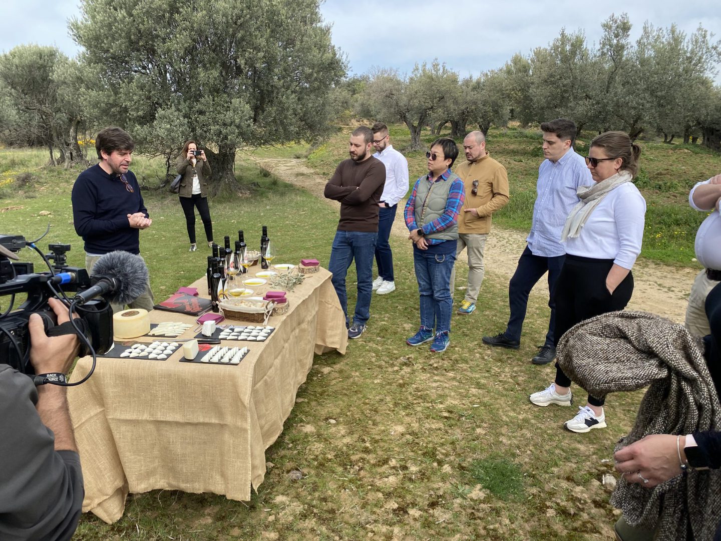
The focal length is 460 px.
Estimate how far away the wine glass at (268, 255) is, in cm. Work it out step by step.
Edge pixels: (265, 243), (270, 266)
Actual size across the line of sight ≈ 22.8 cm
Apparent size = √((270 - 265)² + (266 - 243)²) = 24 px
Depth = focal length · actual size / apparent size = 460 · 22.8 / 24 = 437.0 cm
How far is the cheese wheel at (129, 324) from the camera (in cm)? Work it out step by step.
Edge pixels: (113, 323), (150, 323)
Actual size across the line of sight ≈ 22.4 cm
Apparent size = 150 - 113 = 37 px
Depth = focal length · actual size / apparent size = 460 · 22.4 / 37 = 278.5 cm
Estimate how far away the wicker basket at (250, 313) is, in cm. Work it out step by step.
Edge pixels: (220, 307), (272, 307)
Actual size across the line of sight ≈ 35.9 cm
Apparent size = 272 - 220 = 52 px
Depth = focal length · actual size / apparent size = 460 · 35.9 / 52 = 317.6 cm
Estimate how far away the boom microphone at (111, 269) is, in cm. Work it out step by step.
Edge pixels: (88, 273), (148, 273)
Actual size across the line of sight ≈ 30.8 cm
Apparent size = 148 - 88 = 60 px
Depth = focal length · actual size / apparent size = 460 · 30.8 / 60 = 236.1 cm
